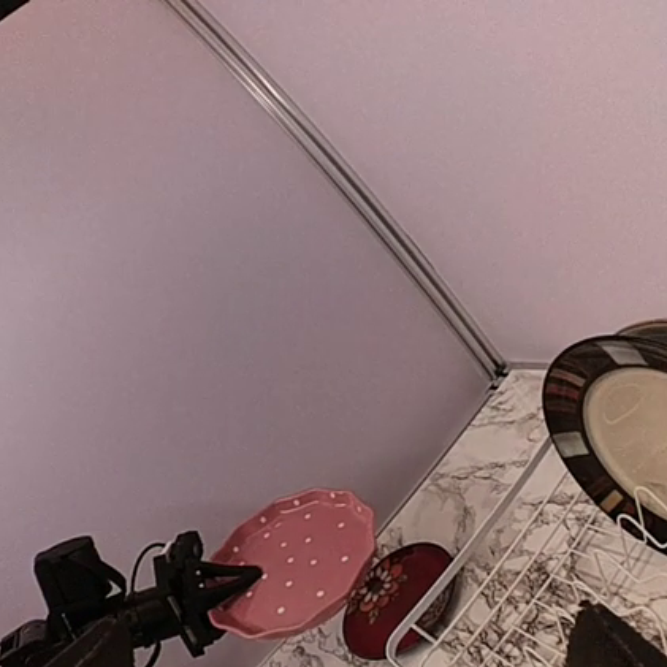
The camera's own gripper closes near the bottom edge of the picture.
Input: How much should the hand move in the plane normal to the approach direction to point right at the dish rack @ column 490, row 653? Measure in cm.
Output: 14.1 cm to the right; 34.9 cm down.
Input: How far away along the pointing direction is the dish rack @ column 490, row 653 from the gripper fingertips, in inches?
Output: Roughly 9.3 in.
